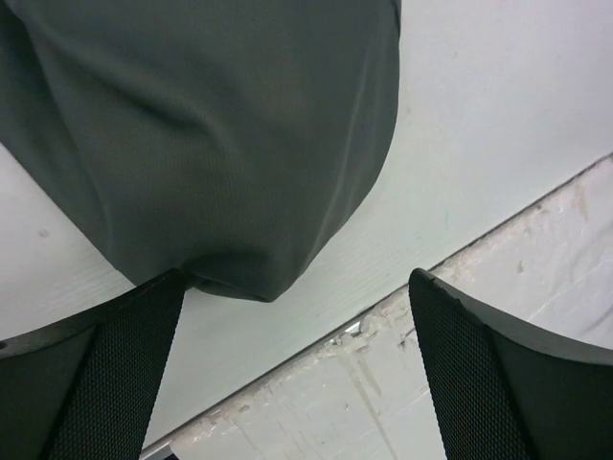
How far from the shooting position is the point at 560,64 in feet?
0.962

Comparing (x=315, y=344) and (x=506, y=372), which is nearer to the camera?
(x=506, y=372)

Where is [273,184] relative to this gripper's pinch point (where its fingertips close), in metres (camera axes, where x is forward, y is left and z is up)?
(0.008, 0.008, 0.045)

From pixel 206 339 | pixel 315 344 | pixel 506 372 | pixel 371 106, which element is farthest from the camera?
pixel 315 344

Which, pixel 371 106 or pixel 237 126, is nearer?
pixel 237 126

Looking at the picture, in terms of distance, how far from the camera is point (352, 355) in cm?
27.4

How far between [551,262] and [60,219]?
36.7cm

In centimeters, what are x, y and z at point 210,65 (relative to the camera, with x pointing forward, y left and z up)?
(13.8, 3.8, 6.2)

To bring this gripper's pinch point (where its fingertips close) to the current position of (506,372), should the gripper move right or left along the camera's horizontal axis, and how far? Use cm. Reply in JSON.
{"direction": "right", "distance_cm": 4.2}

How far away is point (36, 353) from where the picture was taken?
0.071 m

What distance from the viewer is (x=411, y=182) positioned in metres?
0.269

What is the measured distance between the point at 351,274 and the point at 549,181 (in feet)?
0.627

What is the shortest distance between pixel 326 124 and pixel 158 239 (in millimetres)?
87

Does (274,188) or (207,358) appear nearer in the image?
(274,188)

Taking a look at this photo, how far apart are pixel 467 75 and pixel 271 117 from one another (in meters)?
0.188

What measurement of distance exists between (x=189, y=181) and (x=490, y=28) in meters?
0.249

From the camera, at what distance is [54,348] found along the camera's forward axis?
7.6 cm

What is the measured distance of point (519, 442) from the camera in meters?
0.064

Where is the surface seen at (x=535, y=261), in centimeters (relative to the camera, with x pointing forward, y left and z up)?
(31.5, -19.0, -2.4)

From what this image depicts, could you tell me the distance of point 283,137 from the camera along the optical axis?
0.504ft

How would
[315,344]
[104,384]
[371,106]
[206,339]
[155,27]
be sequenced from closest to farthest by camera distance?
[104,384]
[155,27]
[371,106]
[206,339]
[315,344]

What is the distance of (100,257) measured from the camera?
0.212 metres

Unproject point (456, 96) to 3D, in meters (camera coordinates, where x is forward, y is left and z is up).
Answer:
(0.268, -0.104, 0.099)

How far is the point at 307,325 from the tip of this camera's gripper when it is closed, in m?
0.121

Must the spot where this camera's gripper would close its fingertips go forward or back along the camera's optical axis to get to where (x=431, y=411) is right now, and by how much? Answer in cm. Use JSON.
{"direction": "back", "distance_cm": 4.7}

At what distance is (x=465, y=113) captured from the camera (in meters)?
0.273

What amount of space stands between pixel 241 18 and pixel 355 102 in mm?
61
